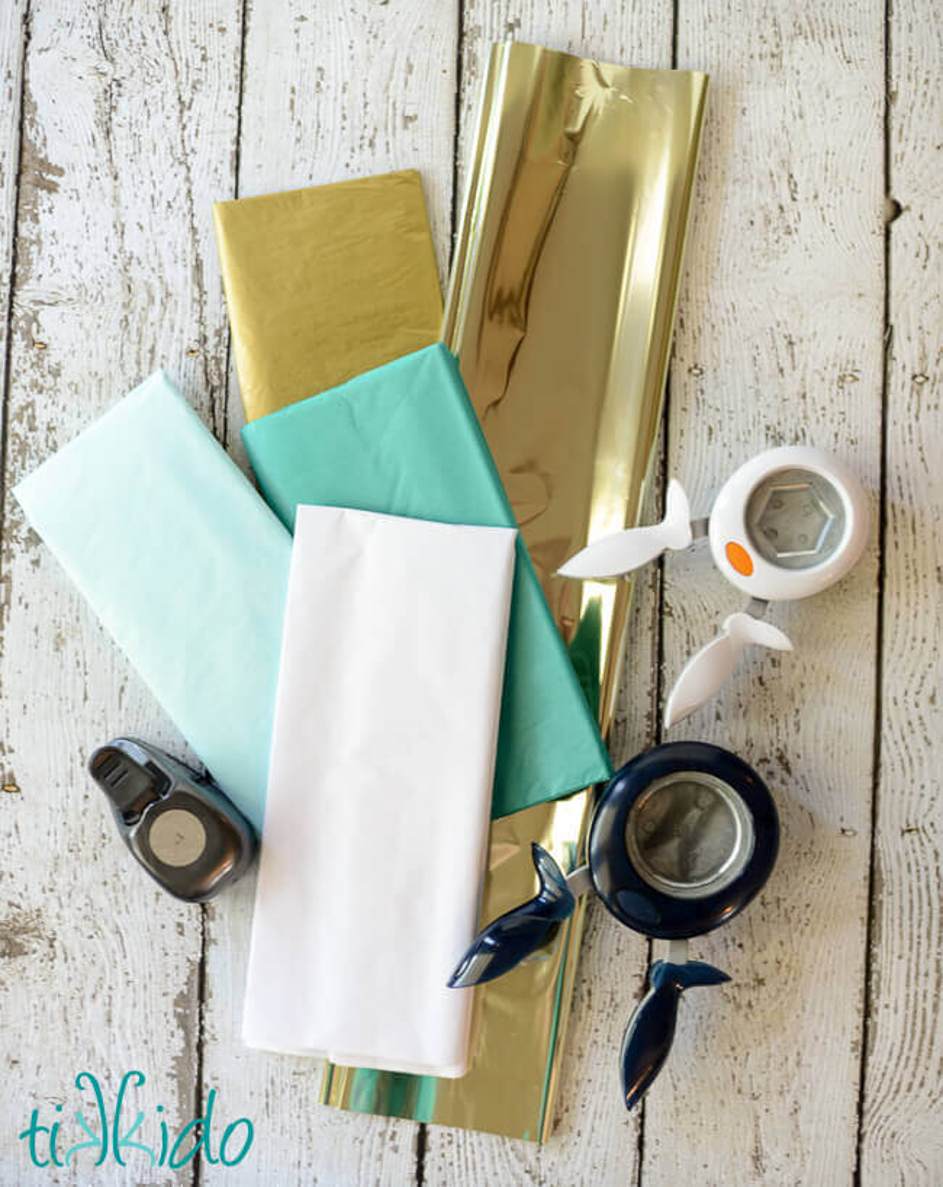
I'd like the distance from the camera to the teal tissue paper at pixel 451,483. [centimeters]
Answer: The teal tissue paper at pixel 451,483 has a depth from the camera of 69.2 cm.
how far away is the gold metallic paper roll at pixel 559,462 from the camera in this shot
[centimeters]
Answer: Seen from the camera, the gold metallic paper roll at pixel 559,462 lies at a depth of 69.4 cm.
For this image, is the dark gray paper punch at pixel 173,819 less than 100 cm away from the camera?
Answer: yes
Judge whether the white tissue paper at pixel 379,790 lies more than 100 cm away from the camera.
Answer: no
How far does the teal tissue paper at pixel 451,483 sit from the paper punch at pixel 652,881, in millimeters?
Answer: A string stretched from the paper punch at pixel 652,881 to the teal tissue paper at pixel 451,483 would measure 204 mm.
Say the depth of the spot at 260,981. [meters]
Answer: The camera sees the spot at 260,981 at a depth of 0.688 m.
